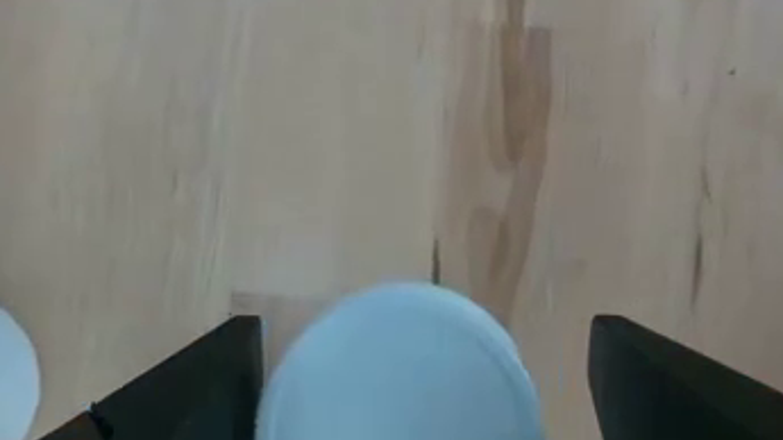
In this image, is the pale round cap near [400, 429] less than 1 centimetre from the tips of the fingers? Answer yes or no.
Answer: no
